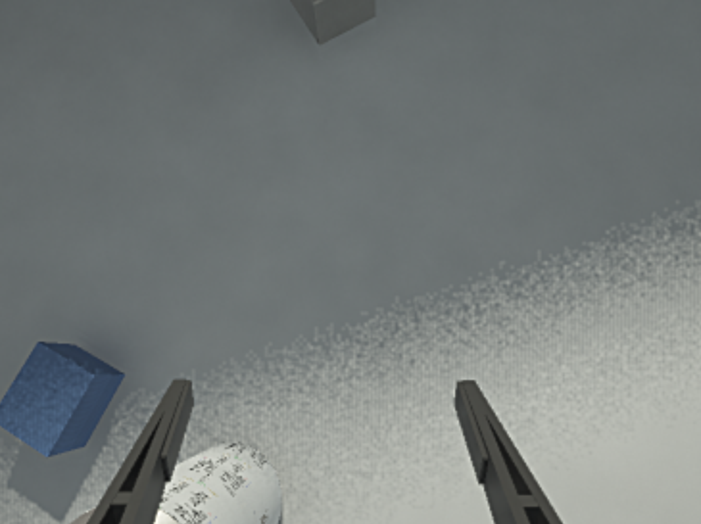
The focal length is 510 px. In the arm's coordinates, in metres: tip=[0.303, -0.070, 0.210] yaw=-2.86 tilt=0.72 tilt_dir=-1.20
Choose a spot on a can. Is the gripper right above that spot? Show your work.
Can: pixel (210, 505)
Spot straight below the gripper: (349, 377)
Offset right in the picture ≈ -0.044 m
Offset up in the picture ≈ -0.039 m
Picture right, in the arm's axes = (cos(yaw), sin(yaw)) = (cos(-2.86), sin(-2.86)) = (-0.961, -0.278)
Picture up, in the arm's axes = (-sin(yaw), cos(yaw)) = (0.278, -0.961)
Move = offset right * picture right + offset up * picture up = -0.044 * (-0.961, -0.278) + (-0.039) * (0.278, -0.961) = (0.031, 0.050) m
Target = tip + move = (0.303, -0.070) + (0.031, 0.050) = (0.334, -0.020) m
Distance to move = sqrt(0.031^2 + 0.050^2) = 0.059 m
Lined up (within 0.02 m)? 0.059 >= 0.02, so no
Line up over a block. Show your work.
Block: pixel (58, 398)
Spot straight below the gripper: (349, 377)
Offset right in the picture ≈ -0.143 m
Offset up in the picture ≈ -0.011 m
Picture right, in the arm's axes = (cos(yaw), sin(yaw)) = (cos(-2.86), sin(-2.86)) = (-0.961, -0.278)
Picture up, in the arm's axes = (-sin(yaw), cos(yaw)) = (0.278, -0.961)
Move = offset right * picture right + offset up * picture up = -0.143 * (-0.961, -0.278) + (-0.011) * (0.278, -0.961) = (0.134, 0.050) m
Target = tip + move = (0.303, -0.070) + (0.134, 0.050) = (0.437, -0.020) m
Distance to move = sqrt(0.134^2 + 0.050^2) = 0.143 m
Lined up before moving (within 0.02 m)? 0.143 >= 0.02, so no
